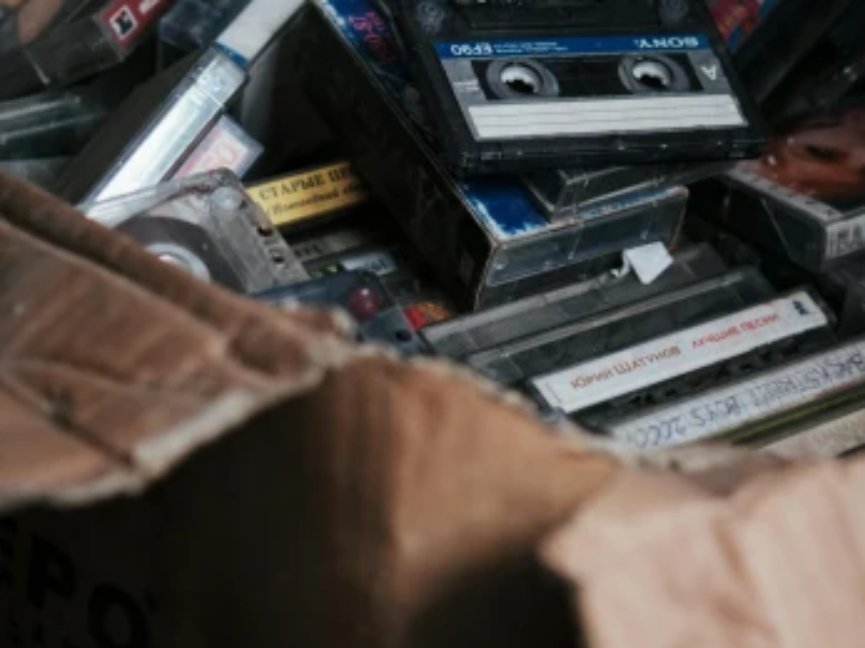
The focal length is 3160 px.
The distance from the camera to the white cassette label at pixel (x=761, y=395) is 38.4 inches.
